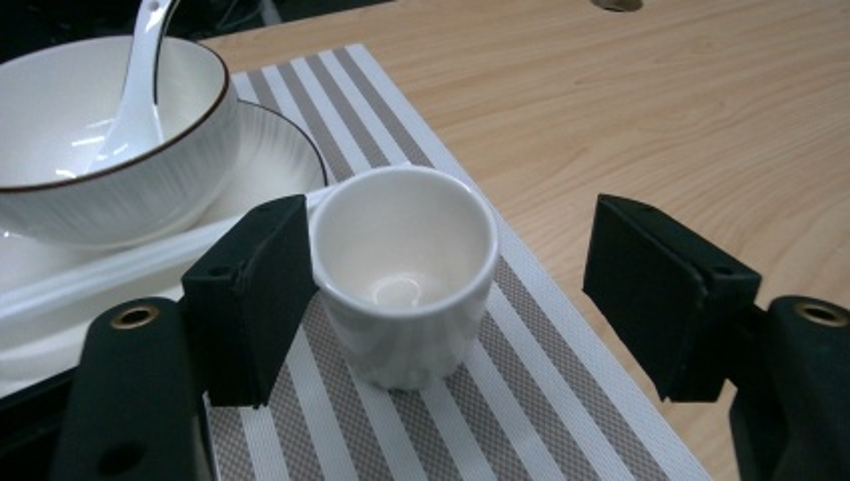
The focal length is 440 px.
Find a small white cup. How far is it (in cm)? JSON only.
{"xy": [405, 271], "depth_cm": 20.0}
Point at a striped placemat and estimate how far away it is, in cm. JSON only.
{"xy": [560, 391], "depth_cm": 17.8}
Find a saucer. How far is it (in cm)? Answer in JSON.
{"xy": [275, 151], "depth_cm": 24.6}
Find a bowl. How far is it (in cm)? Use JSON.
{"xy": [67, 117], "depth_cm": 20.9}
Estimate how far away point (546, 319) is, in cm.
19.9
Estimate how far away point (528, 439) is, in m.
0.167
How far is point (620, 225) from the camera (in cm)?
9.4
